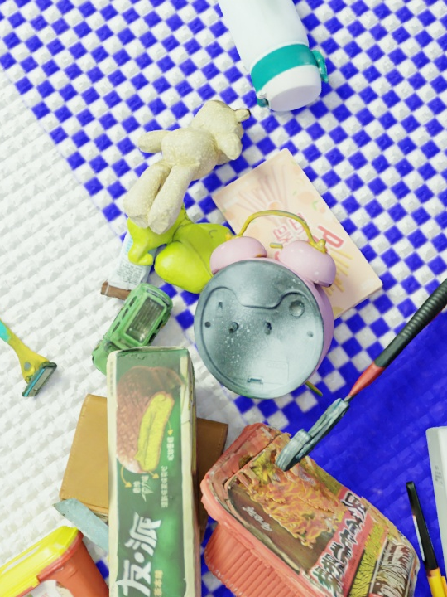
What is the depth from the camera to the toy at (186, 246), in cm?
68.4
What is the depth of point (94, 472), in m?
0.648
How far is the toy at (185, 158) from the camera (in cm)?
66.8
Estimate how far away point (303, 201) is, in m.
0.682
